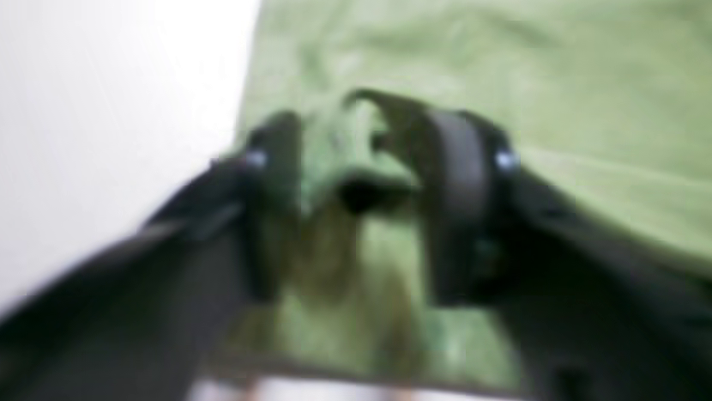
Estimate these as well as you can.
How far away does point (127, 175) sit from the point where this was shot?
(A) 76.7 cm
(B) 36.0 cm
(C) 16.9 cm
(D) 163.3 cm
(C) 16.9 cm
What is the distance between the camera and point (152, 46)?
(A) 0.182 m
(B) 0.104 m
(A) 0.182 m
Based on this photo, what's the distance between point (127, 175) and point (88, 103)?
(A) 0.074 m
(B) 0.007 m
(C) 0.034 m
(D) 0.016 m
(C) 0.034 m
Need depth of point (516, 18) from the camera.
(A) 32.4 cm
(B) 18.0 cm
(B) 18.0 cm
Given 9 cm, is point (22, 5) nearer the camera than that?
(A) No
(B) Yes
(A) No
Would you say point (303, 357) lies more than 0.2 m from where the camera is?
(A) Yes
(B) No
(B) No
